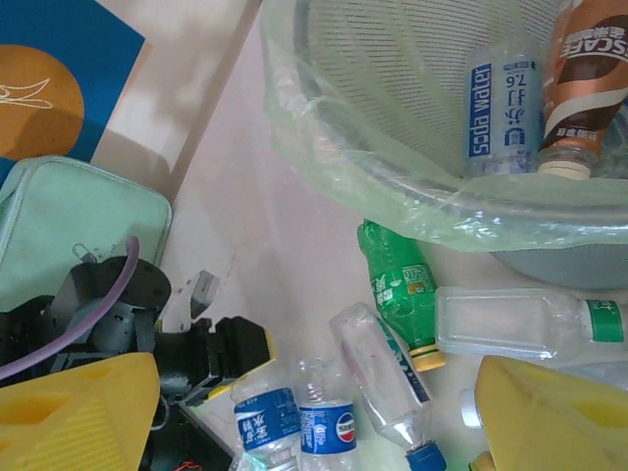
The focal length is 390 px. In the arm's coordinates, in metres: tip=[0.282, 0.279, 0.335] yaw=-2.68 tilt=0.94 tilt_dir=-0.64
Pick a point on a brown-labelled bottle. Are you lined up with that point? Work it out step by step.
Brown-labelled bottle: pixel (584, 78)
Where the gripper would land, going straight down: (498, 373)
Gap right in the image ≈ 0.096 m
Gap up in the image ≈ 0.187 m
Image right, in the arm's axes = (cos(yaw), sin(yaw)) = (cos(-2.68), sin(-2.68)) = (-0.895, -0.445)
Image up, in the arm's axes = (-sin(yaw), cos(yaw)) = (0.445, -0.895)
Move = gap right × image right + gap up × image up = 0.096 × (-0.895, -0.445) + 0.187 × (0.445, -0.895) = (-0.003, -0.210) m
Target = tip + move = (0.282, 0.279) + (-0.003, -0.210) = (0.279, 0.069) m
Distance to move = √((-0.003)² + (-0.210)²) = 0.210 m
Lined up (within 0.02 m)? 0.210 ≥ 0.02, so no
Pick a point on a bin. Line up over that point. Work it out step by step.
Bin: pixel (324, 147)
Where the gripper would land, going straight down: (498, 373)
Gap right in the image ≈ -0.016 m
Gap up in the image ≈ 0.086 m
Image right, in the arm's axes = (cos(yaw), sin(yaw)) = (cos(-2.68), sin(-2.68)) = (-0.895, -0.445)
Image up, in the arm's axes = (-sin(yaw), cos(yaw)) = (0.445, -0.895)
Move = gap right × image right + gap up × image up = -0.016 × (-0.895, -0.445) + 0.086 × (0.445, -0.895) = (0.053, -0.070) m
Target = tip + move = (0.282, 0.279) + (0.053, -0.070) = (0.335, 0.209) m
Distance to move = √(0.053² + (-0.070)²) = 0.088 m
Lined up before the move (within 0.02 m)? 0.088 ≥ 0.02, so no
